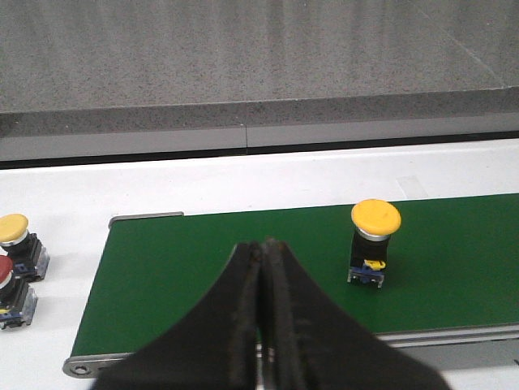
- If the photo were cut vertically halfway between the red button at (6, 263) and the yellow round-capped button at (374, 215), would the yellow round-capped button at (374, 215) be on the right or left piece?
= right
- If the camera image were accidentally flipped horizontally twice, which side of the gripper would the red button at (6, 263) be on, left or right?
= left
